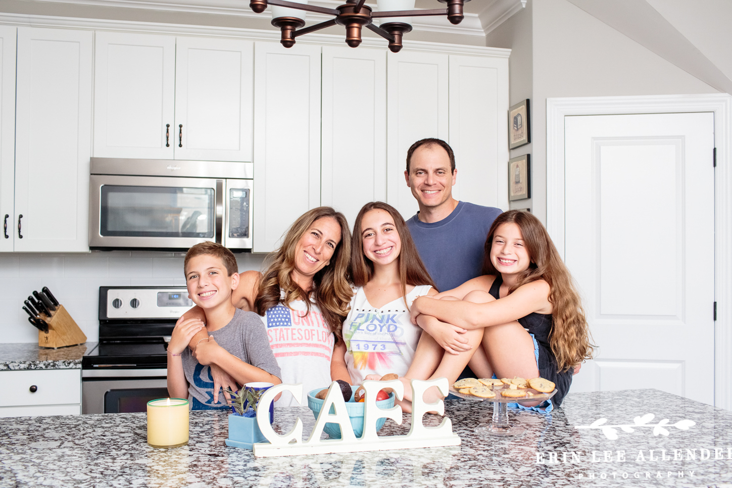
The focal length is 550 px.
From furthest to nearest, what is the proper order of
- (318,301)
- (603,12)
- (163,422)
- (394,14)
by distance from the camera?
(603,12), (318,301), (394,14), (163,422)

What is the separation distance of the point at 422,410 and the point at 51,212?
2419mm

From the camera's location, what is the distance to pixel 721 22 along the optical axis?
2.66 meters

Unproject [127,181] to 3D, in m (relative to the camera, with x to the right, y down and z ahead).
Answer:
(-1.19, -0.32, 2.74)

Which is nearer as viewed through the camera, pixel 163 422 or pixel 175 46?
pixel 163 422

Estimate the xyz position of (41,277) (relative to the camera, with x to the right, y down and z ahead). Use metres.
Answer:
(-1.80, 0.18, 3.04)

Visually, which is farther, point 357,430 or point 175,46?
point 175,46

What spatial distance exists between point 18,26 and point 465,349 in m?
2.75

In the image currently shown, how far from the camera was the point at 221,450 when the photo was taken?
1.01m

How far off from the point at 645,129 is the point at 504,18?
1.04m

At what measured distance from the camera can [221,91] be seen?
2865mm

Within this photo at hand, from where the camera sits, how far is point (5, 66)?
2709 millimetres

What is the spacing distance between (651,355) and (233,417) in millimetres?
2432

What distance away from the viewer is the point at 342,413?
1.02 meters

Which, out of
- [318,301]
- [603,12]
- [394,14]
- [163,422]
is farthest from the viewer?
[603,12]

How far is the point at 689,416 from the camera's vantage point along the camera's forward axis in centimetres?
123

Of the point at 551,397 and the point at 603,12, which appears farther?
the point at 603,12

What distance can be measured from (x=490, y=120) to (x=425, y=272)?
1.60m

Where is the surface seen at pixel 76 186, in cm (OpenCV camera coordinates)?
(-146, -29, 275)

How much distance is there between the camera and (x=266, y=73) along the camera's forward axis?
2.90 metres

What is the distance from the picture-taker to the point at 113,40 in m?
2.79

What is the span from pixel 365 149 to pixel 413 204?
0.40 meters

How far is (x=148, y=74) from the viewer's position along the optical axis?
281 cm
